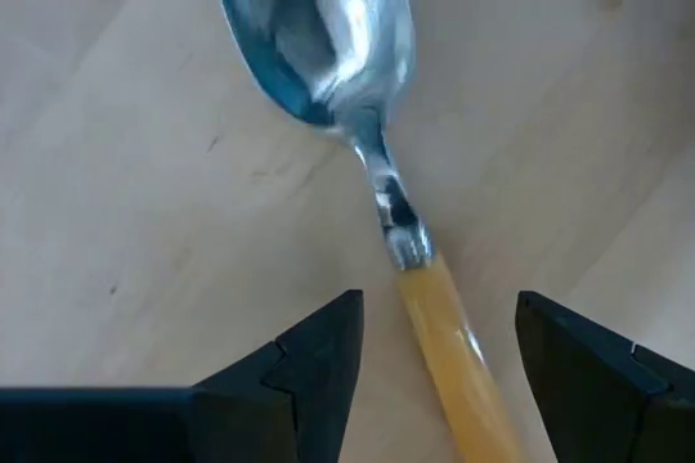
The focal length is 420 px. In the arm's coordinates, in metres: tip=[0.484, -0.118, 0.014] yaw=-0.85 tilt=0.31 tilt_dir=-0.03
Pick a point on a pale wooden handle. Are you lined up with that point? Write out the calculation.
Pale wooden handle: pixel (443, 347)
Spot straight below the gripper: (432, 302)
Error right in the picture ≈ 0.003 m
Error up in the picture ≈ -0.013 m
Picture right, in the arm's axes = (cos(yaw), sin(yaw)) = (cos(-0.85), sin(-0.85)) = (0.660, -0.751)
Picture up, in the arm's axes = (-sin(yaw), cos(yaw)) = (0.751, 0.660)
Move = error right × picture right + error up × picture up = 0.003 × (0.660, -0.751) + (-0.013) × (0.751, 0.660) = (-0.008, -0.011) m
Goal = tip + move = (0.484, -0.118) + (-0.008, -0.011) = (0.476, -0.129) m
Distance to move = √((-0.008)² + (-0.011)²) = 0.014 m
Lined up (within 0.02 m)? 0.014 < 0.02, so yes
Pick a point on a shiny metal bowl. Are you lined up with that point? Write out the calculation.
Shiny metal bowl: pixel (322, 58)
Spot straight below the gripper: (432, 302)
Error right in the picture ≈ -0.029 m
Error up in the picture ≈ 0.063 m
Picture right, in the arm's axes = (cos(yaw), sin(yaw)) = (cos(-0.85), sin(-0.85)) = (0.660, -0.751)
Picture up, in the arm's axes = (-sin(yaw), cos(yaw)) = (0.751, 0.660)
Move = error right × picture right + error up × picture up = -0.029 × (0.660, -0.751) + 0.063 × (0.751, 0.660) = (0.028, 0.063) m
Goal = tip + move = (0.484, -0.118) + (0.028, 0.063) = (0.512, -0.055) m
Distance to move = √(0.028² + 0.063²) = 0.069 m
Lined up (within 0.02 m)? 0.069 ≥ 0.02, so no
